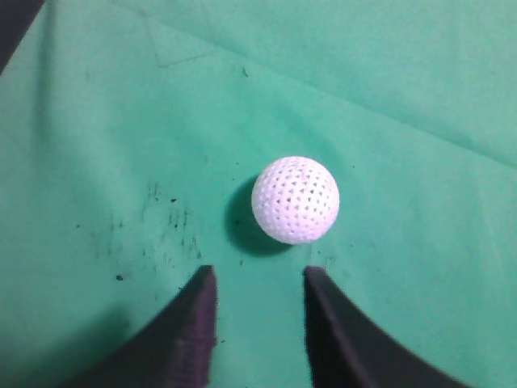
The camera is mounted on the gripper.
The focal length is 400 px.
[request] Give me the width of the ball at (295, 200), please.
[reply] Maybe 4.0 centimetres.
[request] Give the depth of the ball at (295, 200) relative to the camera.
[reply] Around 17.1 centimetres.
